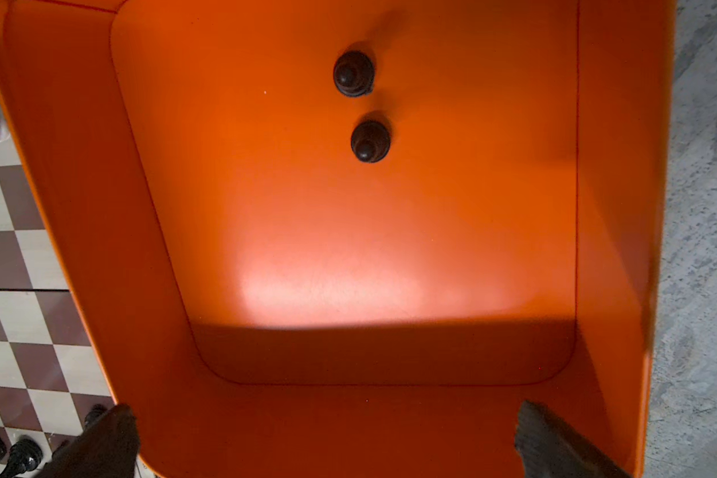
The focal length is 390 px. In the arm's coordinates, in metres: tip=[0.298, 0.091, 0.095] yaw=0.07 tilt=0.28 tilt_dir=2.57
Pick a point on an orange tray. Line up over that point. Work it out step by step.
Orange tray: at (354, 253)
Where the gripper would land: (363, 266)
Error right in the image: about -0.004 m
Error up in the image: about 0.005 m
Image right, in the arm's axes = (cos(yaw), sin(yaw)) = (cos(0.07), sin(0.07)) = (0.998, 0.070)
Image up, in the arm's axes = (-sin(yaw), cos(yaw)) = (-0.070, 0.998)
Move = error right * image right + error up * image up = -0.004 * (0.998, 0.070) + 0.005 * (-0.070, 0.998) = (-0.004, 0.005) m
New position = tip + move = (0.298, 0.091) + (-0.004, 0.005) = (0.294, 0.096) m
Length of the move = sqrt((-0.004)^2 + 0.005^2) = 0.006 m
Already lined up (within 0.02 m)? 0.006 < 0.02, so yes
